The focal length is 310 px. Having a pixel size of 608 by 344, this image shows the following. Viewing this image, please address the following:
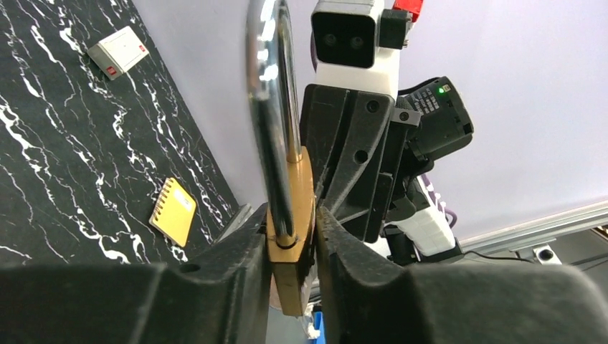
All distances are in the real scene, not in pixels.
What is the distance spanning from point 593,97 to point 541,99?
0.306ft

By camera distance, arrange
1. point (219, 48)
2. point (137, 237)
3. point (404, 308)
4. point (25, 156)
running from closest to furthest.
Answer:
point (404, 308) → point (25, 156) → point (137, 237) → point (219, 48)

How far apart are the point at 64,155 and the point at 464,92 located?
71.7 cm

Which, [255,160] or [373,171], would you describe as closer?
[373,171]

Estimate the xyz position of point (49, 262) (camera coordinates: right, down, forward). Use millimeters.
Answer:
(-273, 96, 336)

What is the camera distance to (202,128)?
0.76 m

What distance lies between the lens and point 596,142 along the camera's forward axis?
0.65 meters

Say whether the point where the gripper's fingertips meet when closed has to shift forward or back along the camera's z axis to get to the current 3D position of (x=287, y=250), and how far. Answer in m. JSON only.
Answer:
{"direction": "back", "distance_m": 0.043}

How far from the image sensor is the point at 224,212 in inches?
28.07

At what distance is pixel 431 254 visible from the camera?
496mm

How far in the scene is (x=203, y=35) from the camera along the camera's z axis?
2.293 ft

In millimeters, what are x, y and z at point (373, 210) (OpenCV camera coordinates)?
(52, 24, 211)

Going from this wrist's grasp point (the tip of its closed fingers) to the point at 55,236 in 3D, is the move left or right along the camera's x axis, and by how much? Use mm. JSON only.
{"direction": "left", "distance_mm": 277}

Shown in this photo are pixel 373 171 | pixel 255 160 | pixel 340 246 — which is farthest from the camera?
pixel 255 160

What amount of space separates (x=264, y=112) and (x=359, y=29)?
14.7 cm

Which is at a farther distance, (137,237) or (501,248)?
(501,248)

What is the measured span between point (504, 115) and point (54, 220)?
31.67 inches

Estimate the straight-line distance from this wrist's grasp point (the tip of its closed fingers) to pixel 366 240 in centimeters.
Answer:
8.7

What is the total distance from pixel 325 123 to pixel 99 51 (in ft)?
1.55

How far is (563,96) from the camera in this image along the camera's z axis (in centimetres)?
62.5

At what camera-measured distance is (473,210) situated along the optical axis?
0.75m

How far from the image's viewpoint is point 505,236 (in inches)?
28.89

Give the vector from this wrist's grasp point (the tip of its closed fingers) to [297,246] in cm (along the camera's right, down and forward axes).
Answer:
(0.2, 0.7, -4.1)

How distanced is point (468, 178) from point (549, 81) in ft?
0.81

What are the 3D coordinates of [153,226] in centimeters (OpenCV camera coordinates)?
(-23.3, 8.3, 49.6)

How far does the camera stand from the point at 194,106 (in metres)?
0.74

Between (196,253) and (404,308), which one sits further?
(196,253)
